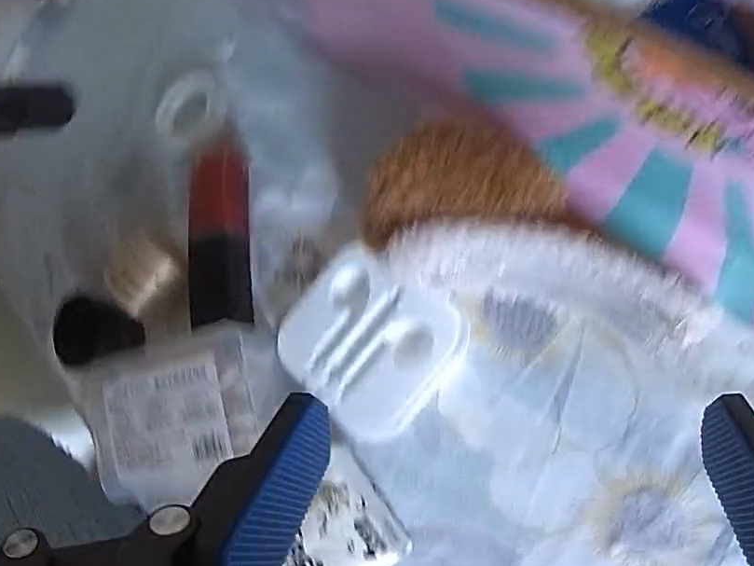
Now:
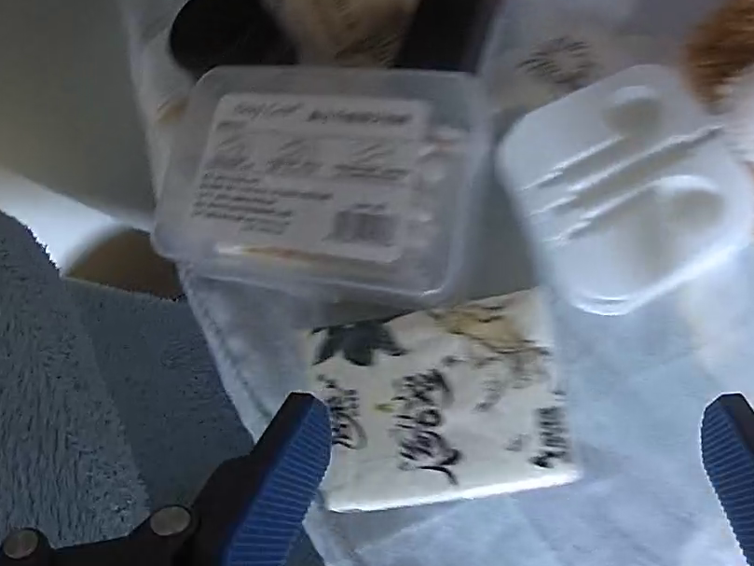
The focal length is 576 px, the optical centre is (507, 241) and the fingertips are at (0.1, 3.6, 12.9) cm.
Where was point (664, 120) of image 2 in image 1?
[372, 287]
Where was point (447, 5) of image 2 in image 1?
[207, 262]
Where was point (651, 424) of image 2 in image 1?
[452, 500]
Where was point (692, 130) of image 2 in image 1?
[391, 288]
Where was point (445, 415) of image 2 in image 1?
[308, 542]
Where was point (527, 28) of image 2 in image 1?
[271, 245]
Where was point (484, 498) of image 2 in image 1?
out of view
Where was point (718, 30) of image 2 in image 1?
[368, 216]
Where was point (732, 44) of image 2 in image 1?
[377, 224]
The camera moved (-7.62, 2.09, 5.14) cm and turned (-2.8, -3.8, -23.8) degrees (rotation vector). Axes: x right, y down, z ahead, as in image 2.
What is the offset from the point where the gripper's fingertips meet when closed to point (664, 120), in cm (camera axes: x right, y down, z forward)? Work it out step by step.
Same point in image 1: (372, 287)
Lens distortion: small
With the camera's turn undone = (372, 287) rotated by (2.8, 3.8, 23.8) degrees = (410, 209)
Disparity in x = 410 - 664 = -254 px
Pixels from centre = 410 - 507 = -97 px
Depth = (focal length * move right - pixels from centre * move ahead) / disparity = (576 * (-7.62) - (-97) * 5.14) / (-254) = (-4389.12 - (-498.58)) / (-254) = -3890.54 / (-254) = 15.3 cm
Right of the camera: about 4.4 cm
Down from the camera: about -3.3 cm
From the fingertips = (right, down, depth) - fingertips = (4.4, -3.3, 15.3) - (0.1, 3.6, 12.9) = (4.3, -6.9, 2.4) cm
Between the fingers? no
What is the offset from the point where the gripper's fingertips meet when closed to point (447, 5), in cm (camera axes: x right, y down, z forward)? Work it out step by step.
Same point in image 1: (207, 262)
Lens distortion: too large to triangulate
Depth by eye: about 15.5 cm
Right of the camera: about -1.7 cm
Down from the camera: about -6.8 cm
From the fingertips = (right, down, depth) - fingertips = (-1.7, -6.8, 15.5) - (0.1, 3.6, 12.9) = (-1.8, -10.4, 2.6) cm
Between the fingers? no
